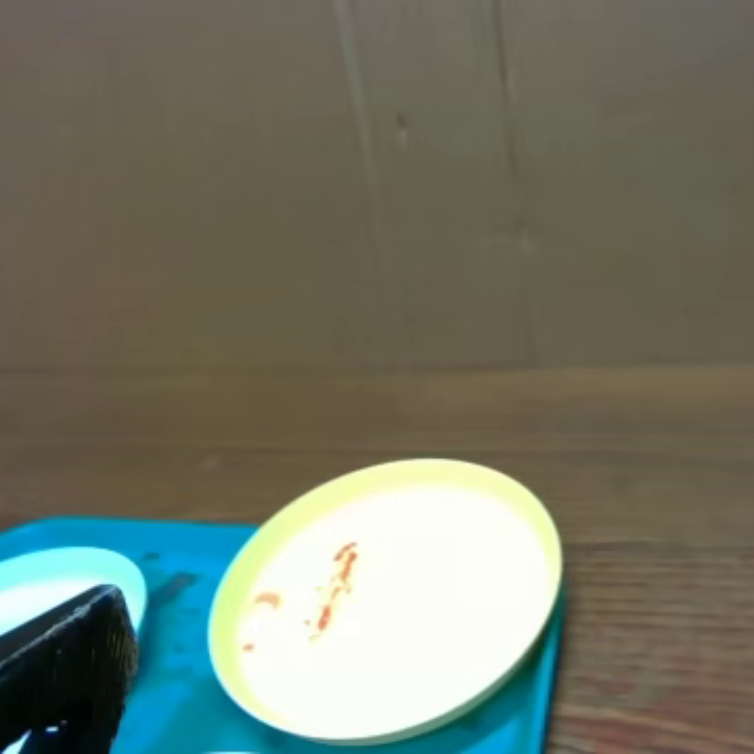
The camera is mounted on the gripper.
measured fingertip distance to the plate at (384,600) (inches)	11
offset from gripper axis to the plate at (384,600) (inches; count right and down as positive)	[-2, 8]
